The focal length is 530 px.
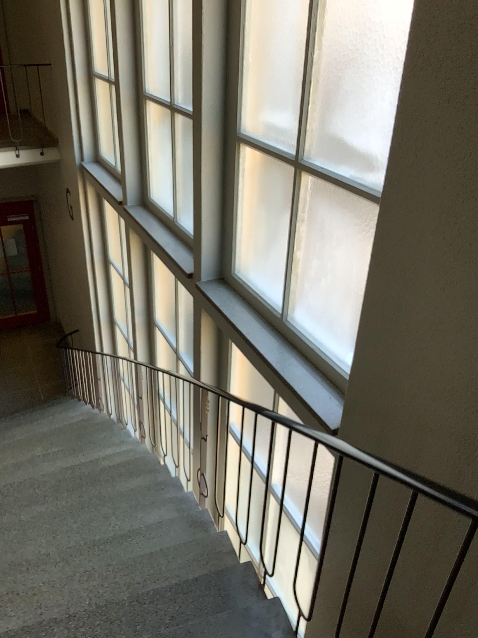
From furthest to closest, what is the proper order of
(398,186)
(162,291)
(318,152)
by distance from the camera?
(162,291)
(318,152)
(398,186)

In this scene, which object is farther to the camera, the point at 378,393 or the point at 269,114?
the point at 269,114

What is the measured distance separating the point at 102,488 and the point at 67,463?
0.89 m

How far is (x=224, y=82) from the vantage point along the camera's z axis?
285 centimetres

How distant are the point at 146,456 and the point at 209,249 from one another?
2124 millimetres

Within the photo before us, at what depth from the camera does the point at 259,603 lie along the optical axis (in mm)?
2170

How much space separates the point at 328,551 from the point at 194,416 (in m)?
1.71

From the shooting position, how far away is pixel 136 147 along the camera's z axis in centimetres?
439

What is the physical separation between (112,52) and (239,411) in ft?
11.0

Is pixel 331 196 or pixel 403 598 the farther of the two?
pixel 331 196

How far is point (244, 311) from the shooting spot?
3.10 meters

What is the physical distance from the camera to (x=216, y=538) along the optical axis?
2.81m

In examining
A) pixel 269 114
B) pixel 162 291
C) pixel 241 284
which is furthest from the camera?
pixel 162 291

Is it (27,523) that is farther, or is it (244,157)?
(27,523)

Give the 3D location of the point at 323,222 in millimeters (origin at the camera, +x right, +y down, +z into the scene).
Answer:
(386, -406, 2402)

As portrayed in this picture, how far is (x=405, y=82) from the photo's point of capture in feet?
4.82

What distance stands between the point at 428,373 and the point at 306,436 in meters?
0.67

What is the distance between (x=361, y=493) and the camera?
2.09 m

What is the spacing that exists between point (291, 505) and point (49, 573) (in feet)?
4.30

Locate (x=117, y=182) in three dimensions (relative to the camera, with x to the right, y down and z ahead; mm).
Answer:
(-1121, -1204, 4938)

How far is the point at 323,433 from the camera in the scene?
2.19 meters

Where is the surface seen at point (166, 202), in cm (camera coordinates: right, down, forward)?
(-55, -85, 410)

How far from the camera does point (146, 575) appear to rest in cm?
253
